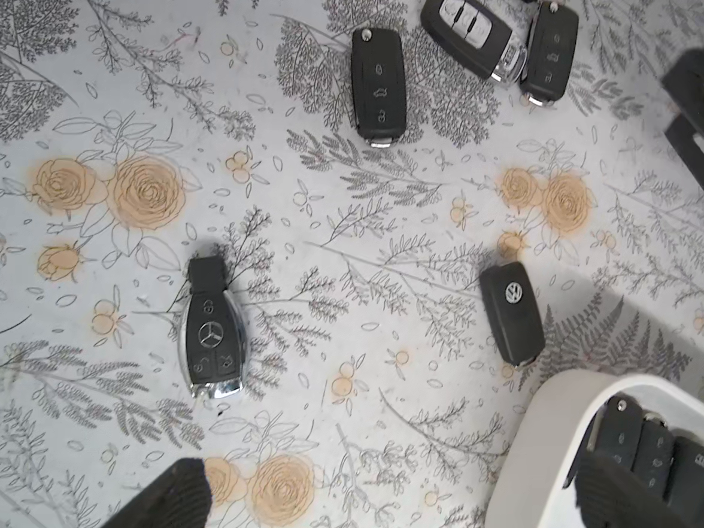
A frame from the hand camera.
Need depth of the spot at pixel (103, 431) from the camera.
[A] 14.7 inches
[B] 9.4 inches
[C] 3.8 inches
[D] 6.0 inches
[B]
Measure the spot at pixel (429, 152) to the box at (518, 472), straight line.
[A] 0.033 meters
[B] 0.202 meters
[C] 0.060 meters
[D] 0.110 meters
[B]
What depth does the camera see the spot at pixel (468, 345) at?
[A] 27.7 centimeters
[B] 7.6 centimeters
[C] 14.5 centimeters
[A]
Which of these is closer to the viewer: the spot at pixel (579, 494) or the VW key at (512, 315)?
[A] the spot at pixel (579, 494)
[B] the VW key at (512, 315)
[A]
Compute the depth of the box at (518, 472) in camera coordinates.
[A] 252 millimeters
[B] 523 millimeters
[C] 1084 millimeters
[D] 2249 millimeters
[A]
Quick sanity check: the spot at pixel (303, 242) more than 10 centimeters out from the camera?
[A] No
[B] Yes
[B]
